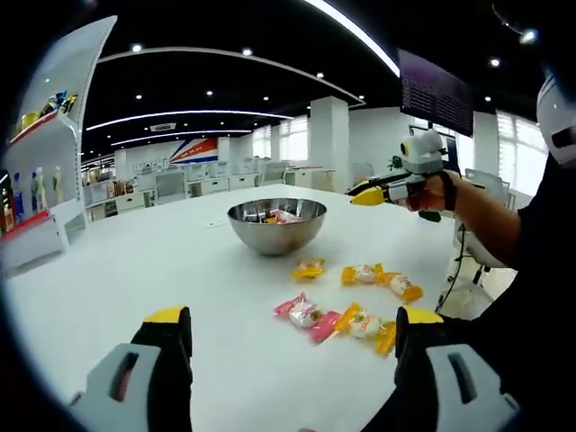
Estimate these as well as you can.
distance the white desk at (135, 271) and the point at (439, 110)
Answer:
1297 millimeters.
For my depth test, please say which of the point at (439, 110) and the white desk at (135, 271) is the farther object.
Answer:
The point at (439, 110).
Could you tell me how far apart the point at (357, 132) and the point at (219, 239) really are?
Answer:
5360 millimeters.
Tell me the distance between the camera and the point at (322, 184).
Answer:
3973 millimeters.
